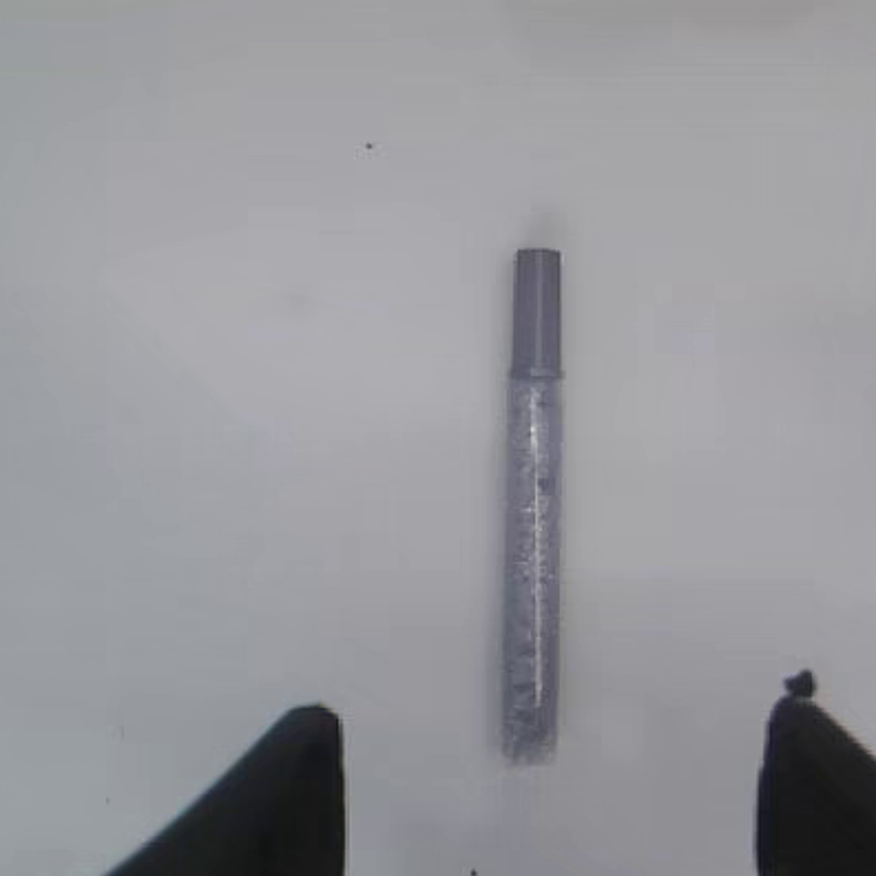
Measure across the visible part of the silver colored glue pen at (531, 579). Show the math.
Real size ≈ 12.7 cm
Edges: (529, 762), (536, 251)
Size in pixels = √((536 − 529)² + (762 − 251)²) = 511 px
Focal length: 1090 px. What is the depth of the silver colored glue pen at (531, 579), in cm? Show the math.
Depth = focal length × real size ÷ size in pixels = 1090 × 12.7 ÷ 511 = 27.1 cm
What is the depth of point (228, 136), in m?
0.270
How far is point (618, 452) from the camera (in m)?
0.282
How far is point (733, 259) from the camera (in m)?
0.283
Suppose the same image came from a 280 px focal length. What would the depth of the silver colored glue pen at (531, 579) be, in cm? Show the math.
Depth = focal length × real size ÷ size in pixels = 280 × 12.7 ÷ 511 = 7.0 cm
